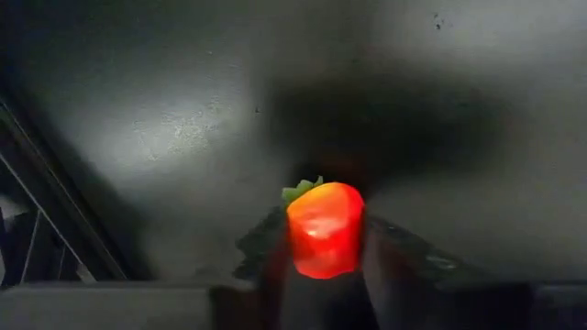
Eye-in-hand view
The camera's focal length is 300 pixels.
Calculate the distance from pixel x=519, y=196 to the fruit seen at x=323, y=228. 0.08 meters.
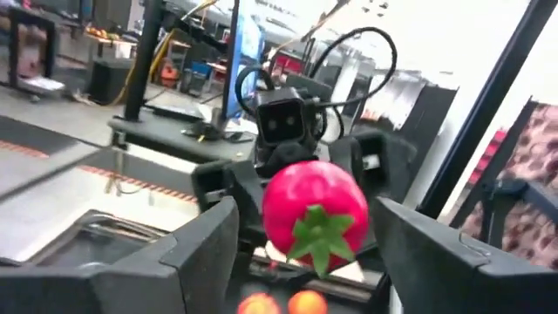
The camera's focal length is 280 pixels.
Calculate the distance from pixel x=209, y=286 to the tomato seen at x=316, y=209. 0.08 meters.
